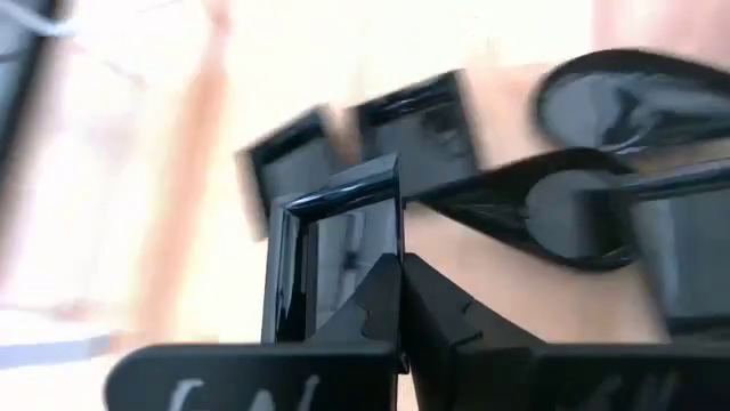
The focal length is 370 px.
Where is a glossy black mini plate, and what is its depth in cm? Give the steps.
Position in the image: (412, 121)
Endpoints: (366, 159), (468, 122)
Size in the image = sqrt((468 - 366)^2 + (159 - 122)^2) = 109 px
Actual size ≈ 5.6 cm
Distance = focal length * actual size / size in the image = 370 * 5.6 / 109 = 19.0 cm
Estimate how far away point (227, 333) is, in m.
0.215
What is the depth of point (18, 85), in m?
0.392
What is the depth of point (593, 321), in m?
0.147
